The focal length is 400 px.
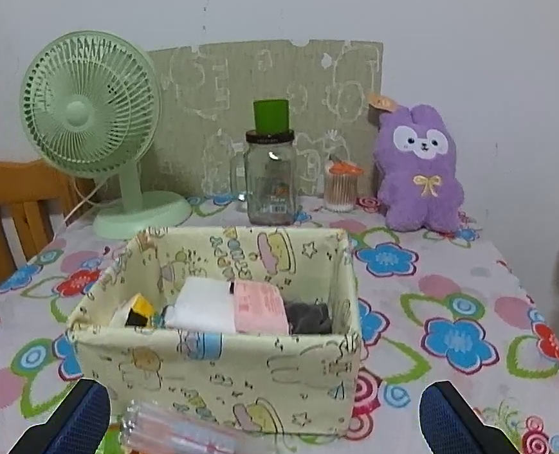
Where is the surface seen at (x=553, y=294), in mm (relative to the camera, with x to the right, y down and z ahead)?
(650, 138, 764)

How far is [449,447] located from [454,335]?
0.307m

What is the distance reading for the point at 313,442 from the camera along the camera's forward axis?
0.841 ft

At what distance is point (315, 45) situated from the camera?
0.625 m

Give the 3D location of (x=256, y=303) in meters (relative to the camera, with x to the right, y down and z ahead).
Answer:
(-0.017, 0.059, 0.303)

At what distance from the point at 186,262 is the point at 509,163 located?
0.630 meters

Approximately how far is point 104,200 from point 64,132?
30.9 cm

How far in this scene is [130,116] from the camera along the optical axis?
0.479m

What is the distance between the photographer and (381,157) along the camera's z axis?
61.1cm

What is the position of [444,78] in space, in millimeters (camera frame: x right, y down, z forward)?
(288, -267, 623)

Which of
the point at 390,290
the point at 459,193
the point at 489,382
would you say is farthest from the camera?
the point at 459,193

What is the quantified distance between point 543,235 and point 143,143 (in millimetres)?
785

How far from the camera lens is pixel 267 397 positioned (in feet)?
0.797

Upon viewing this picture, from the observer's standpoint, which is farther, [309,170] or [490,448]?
[309,170]

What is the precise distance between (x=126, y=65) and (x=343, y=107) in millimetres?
369

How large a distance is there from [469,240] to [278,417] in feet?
1.417

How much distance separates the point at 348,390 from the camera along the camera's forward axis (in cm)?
23.4

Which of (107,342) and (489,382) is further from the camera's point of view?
(489,382)

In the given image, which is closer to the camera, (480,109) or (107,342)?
(107,342)

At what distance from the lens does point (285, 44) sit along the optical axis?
2.060ft

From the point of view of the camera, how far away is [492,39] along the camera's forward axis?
0.580 meters

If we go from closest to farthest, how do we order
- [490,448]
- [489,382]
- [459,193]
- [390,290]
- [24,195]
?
[490,448] < [489,382] < [390,290] < [459,193] < [24,195]

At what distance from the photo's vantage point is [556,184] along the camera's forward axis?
2.190 feet
